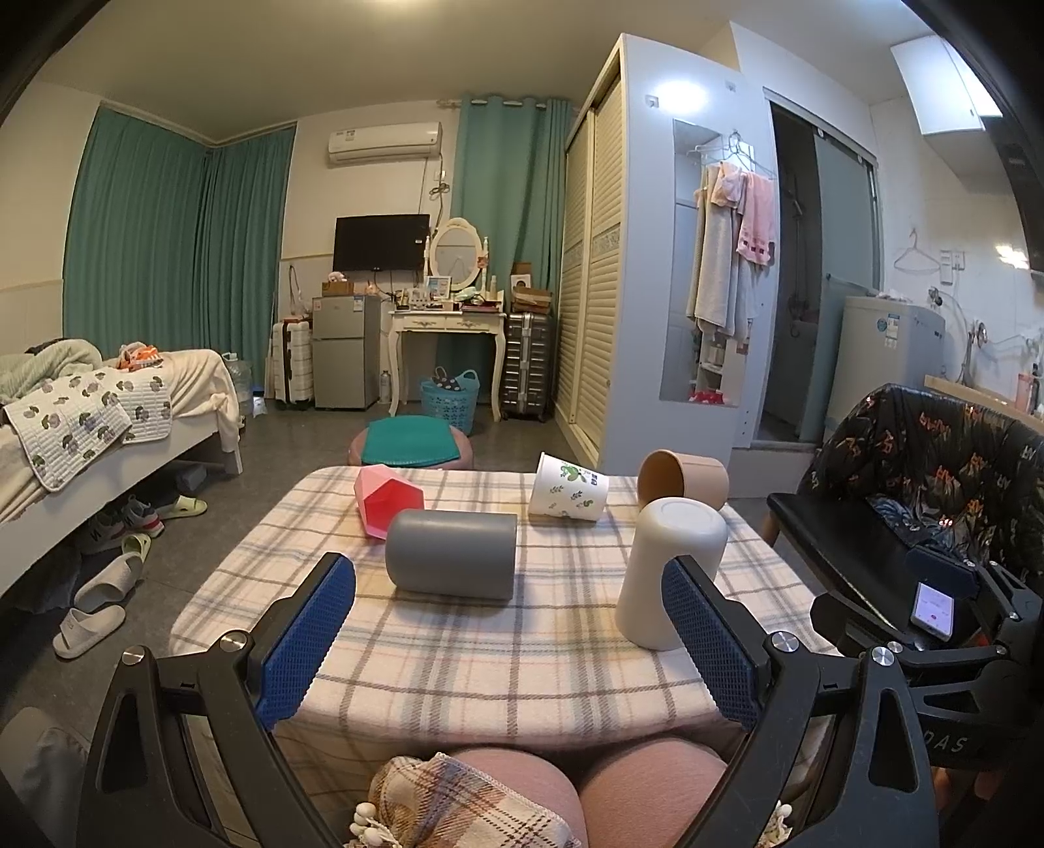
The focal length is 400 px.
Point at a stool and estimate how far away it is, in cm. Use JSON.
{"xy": [408, 443], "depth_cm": 78.4}
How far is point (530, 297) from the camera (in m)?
2.455
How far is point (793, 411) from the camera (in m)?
2.283
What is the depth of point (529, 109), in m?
2.232
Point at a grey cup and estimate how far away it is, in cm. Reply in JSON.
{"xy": [449, 554], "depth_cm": 29.0}
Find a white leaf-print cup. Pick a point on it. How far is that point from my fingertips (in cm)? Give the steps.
Where the fingertips would meet: at (506, 552), depth ≈ 13.1 cm
White leaf-print cup: at (568, 495), depth ≈ 42.2 cm
Ahead = object depth − fingertip depth = 42.2 − 13.1 = 29.1 cm
Right of the fingertips ≈ 6.5 cm
Down from the fingertips ≈ 1.6 cm
Straight-line distance = √(ahead² + right² + down²) = √(29.1² + 6.5² + 1.6²) = 29.9 cm
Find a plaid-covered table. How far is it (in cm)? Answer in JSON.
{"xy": [456, 651], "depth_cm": 25.8}
